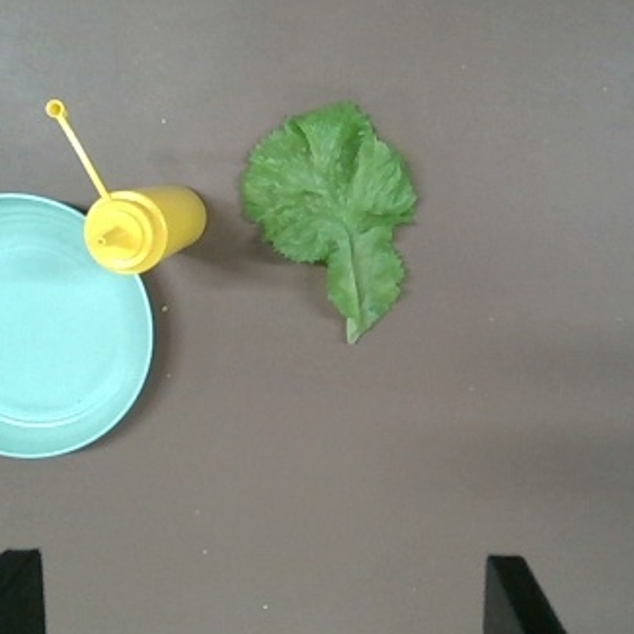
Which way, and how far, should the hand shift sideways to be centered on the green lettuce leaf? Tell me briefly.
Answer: It comes to 0.7 inches to the right.
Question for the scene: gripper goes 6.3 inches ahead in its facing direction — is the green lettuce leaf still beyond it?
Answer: yep
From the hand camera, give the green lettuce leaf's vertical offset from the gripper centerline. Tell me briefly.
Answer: Just 3.7 inches up.
